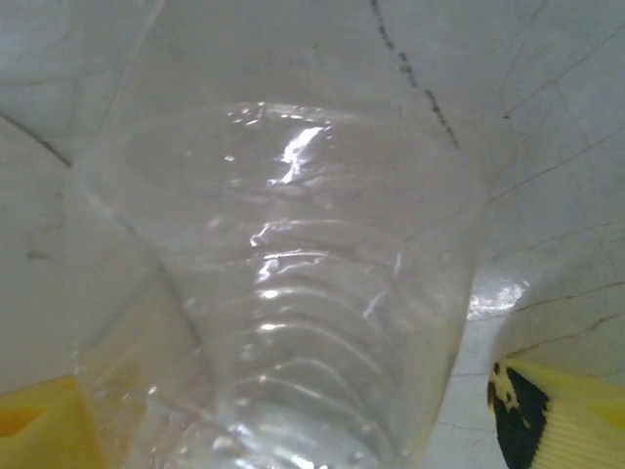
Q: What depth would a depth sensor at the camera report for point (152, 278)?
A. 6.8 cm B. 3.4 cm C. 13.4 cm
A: C
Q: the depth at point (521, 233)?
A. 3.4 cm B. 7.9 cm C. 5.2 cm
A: B
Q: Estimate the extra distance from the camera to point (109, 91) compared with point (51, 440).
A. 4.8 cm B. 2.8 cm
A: A
